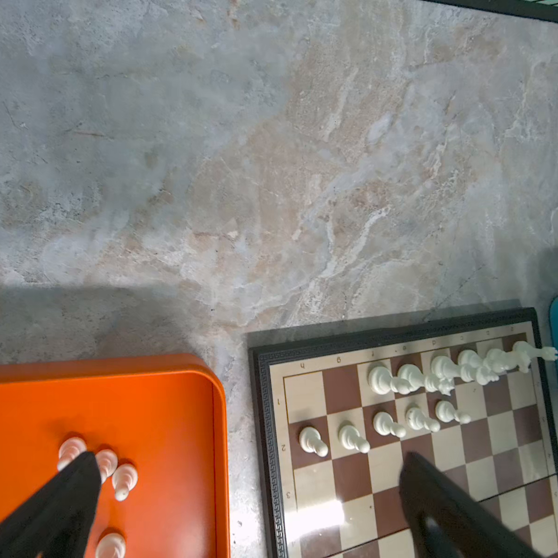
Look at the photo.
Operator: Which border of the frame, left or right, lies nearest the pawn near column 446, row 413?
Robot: right
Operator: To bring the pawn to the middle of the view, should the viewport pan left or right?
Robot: right
